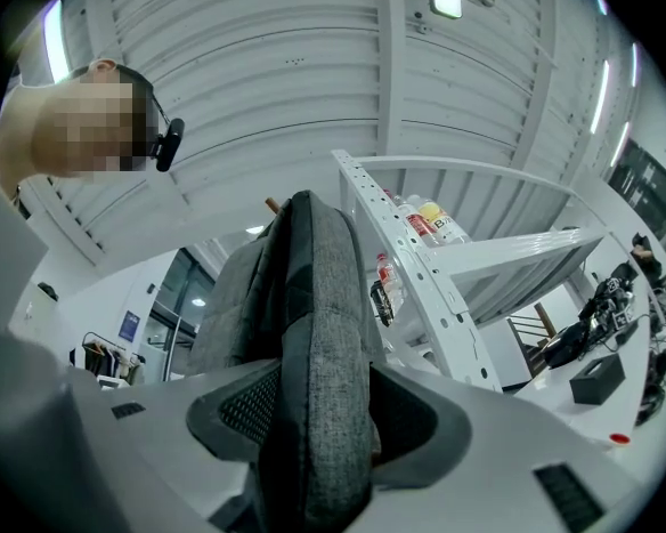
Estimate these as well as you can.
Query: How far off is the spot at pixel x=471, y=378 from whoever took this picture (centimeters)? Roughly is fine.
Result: About 11 centimeters.
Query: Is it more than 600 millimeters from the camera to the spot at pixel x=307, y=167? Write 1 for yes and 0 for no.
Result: 1
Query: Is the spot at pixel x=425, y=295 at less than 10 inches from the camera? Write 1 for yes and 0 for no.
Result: 1
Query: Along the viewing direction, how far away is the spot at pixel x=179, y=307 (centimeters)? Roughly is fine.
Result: 314 centimeters.
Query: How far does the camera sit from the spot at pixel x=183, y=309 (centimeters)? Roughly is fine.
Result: It's roughly 323 centimeters from the lens.
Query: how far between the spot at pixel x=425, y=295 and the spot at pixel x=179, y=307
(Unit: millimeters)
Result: 4795 millimeters or so.
